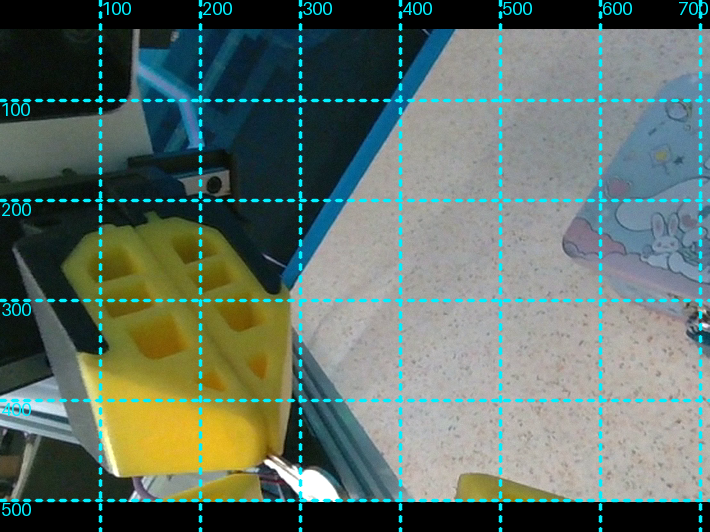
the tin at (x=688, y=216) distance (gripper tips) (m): 0.27
